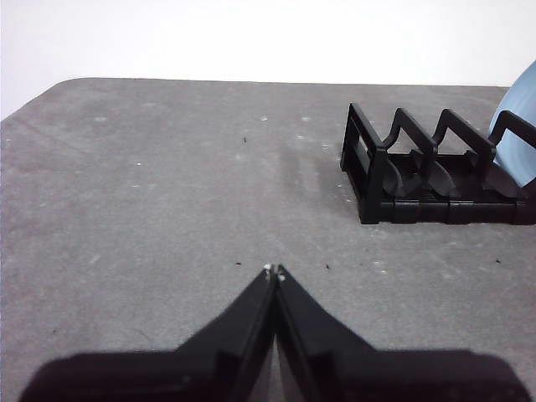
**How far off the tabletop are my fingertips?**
~11.6 centimeters

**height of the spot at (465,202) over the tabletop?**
~2.1 centimeters

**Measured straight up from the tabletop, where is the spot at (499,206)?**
~1.8 centimeters

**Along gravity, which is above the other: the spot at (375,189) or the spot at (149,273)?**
the spot at (375,189)

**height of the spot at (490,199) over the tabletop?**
~1.9 centimeters

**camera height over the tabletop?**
~21.1 centimeters

